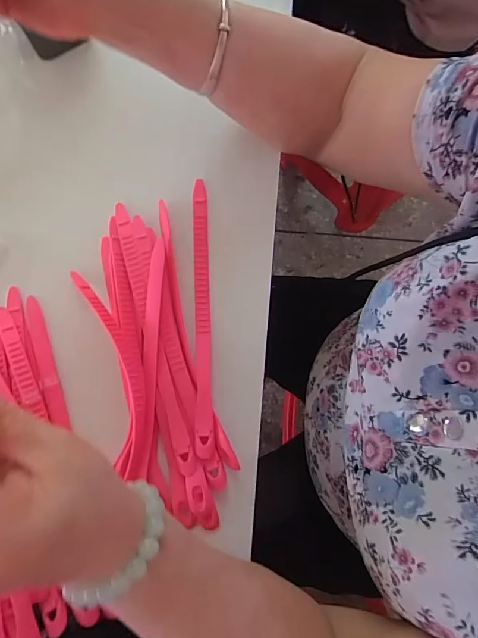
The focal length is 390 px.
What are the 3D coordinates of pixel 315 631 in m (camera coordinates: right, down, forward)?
(0.046, 0.187, 0.234)

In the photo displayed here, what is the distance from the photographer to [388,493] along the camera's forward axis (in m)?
0.243

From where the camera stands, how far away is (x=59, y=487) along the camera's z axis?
164 mm

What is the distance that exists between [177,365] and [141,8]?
9.30 inches

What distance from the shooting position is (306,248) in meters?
1.156

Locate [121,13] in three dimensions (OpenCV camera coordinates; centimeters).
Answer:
(-7.1, -18.5, 23.7)

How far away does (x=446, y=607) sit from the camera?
0.189 metres

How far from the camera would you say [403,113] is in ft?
0.991

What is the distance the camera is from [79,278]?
32.6cm

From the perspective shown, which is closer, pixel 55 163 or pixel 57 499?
pixel 57 499

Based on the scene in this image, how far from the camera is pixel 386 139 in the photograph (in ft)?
1.038

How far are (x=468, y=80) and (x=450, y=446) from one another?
0.223 m

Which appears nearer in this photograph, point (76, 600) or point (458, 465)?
point (76, 600)

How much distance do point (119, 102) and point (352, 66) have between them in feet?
0.765

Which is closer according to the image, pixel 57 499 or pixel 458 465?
pixel 57 499

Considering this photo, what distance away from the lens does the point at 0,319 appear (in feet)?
1.029

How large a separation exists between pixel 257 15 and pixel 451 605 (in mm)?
372

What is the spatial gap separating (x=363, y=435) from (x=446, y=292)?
0.111 m

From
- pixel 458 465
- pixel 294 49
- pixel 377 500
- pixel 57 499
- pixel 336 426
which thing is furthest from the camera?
pixel 336 426

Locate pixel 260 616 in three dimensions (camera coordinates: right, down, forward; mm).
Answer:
(13, 172, 226)

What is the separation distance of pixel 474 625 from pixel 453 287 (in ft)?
0.554

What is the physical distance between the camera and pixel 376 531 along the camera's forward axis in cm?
23.9

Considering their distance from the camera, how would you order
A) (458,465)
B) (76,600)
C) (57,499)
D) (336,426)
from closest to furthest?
(57,499) → (76,600) → (458,465) → (336,426)
